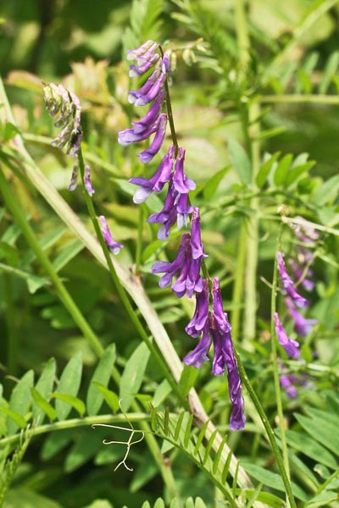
> how far is it the vetch flower cluster @ [179, 213] to the curled tendril @ [125, 443]
I need it in m.
0.065 m
> Give me the range from the camera to the green leaflet @ [100, 378]. I need it in m.
0.397 m
> Depth reading at the vetch flower cluster @ [179, 213] (m)?
0.318 m
> For the log: distance between pixel [262, 73] and the green leaflet @ [100, 378] (m)?
0.182 m
> What is the depth value of the curled tendril @ [125, 443] (m)?
0.332 m
